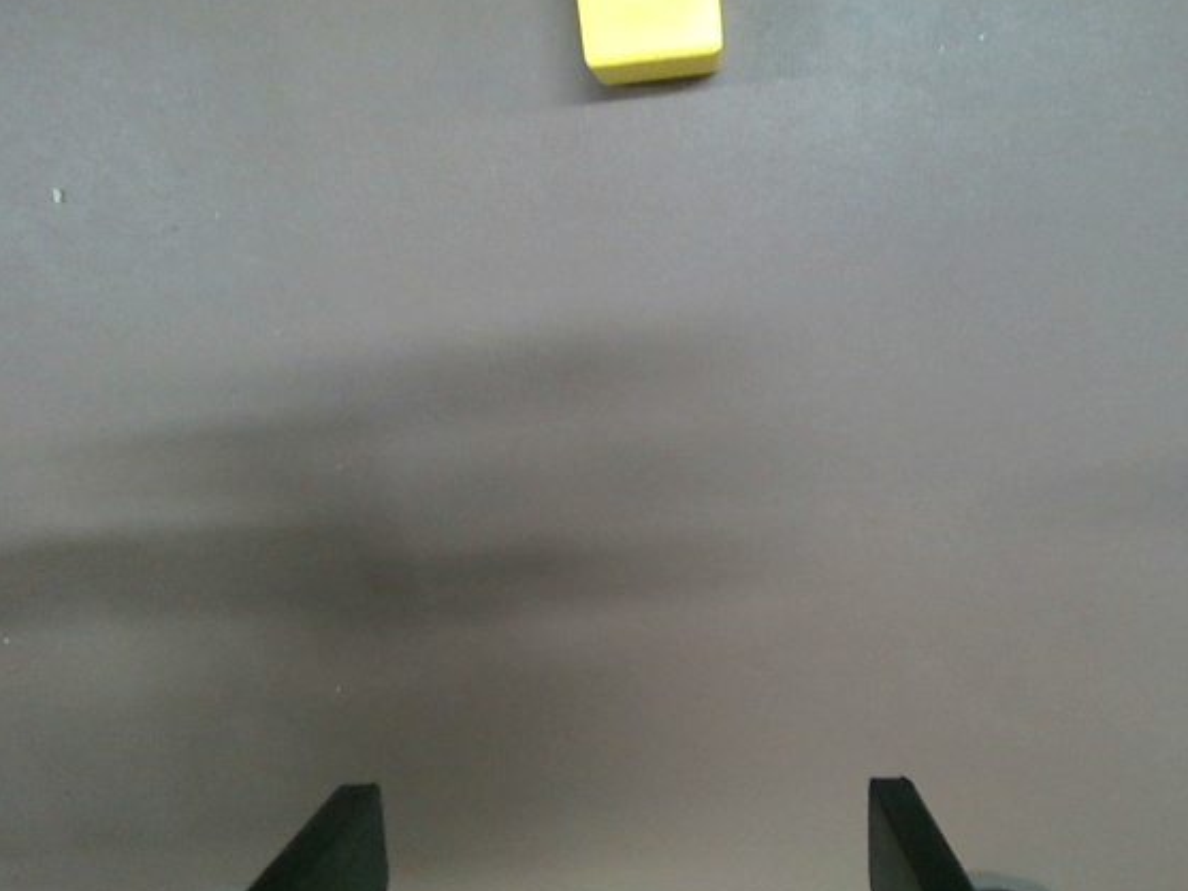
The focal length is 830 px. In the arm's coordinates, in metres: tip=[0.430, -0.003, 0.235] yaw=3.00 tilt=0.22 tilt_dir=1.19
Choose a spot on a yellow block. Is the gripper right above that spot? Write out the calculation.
Yellow block: at (645, 28)
Spot straight below the gripper: (678, 461)
Error right in the picture ≈ -0.009 m
Error up in the picture ≈ 0.174 m
Picture right, in the arm's axes = (cos(yaw), sin(yaw)) = (cos(3.00), sin(3.00)) = (-0.990, 0.141)
Picture up, in the arm's axes = (-sin(yaw), cos(yaw)) = (-0.141, -0.990)
Move = error right × picture right + error up × picture up = -0.009 × (-0.990, 0.141) + 0.174 × (-0.141, -0.990) = (-0.016, -0.174) m
Goal = tip + move = (0.430, -0.003) + (-0.016, -0.174) = (0.414, -0.177) m
Distance to move = √((-0.016)² + (-0.174)²) = 0.175 m
Lined up (within 0.02 m)? 0.175 ≥ 0.02, so no
